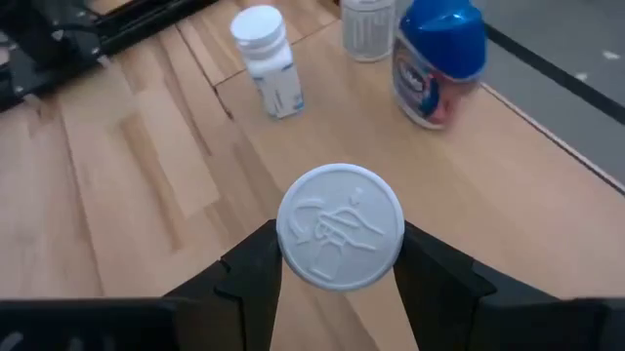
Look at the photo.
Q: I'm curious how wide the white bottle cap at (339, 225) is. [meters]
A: 0.038m
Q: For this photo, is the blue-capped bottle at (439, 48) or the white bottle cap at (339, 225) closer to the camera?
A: the white bottle cap
